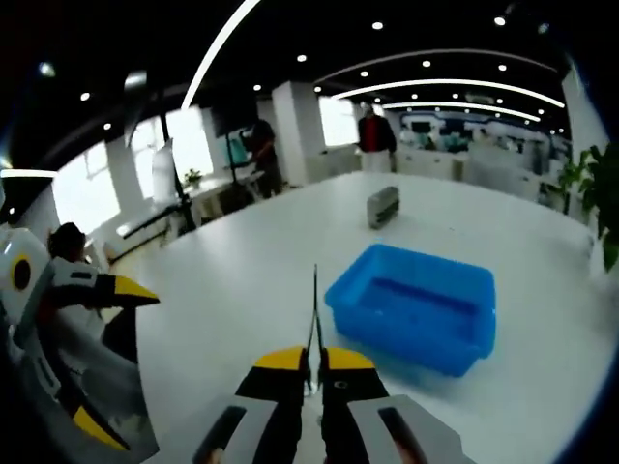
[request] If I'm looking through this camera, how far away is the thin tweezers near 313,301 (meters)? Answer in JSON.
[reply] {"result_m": 0.269}
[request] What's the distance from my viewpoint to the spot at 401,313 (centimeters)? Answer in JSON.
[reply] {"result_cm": 21.8}
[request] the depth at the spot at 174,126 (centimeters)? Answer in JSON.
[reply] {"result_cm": 294.3}
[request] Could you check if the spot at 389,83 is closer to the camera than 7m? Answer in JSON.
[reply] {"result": true}
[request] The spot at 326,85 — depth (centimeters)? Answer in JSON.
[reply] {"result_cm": 363.0}
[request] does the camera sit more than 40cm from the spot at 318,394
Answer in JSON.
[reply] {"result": false}
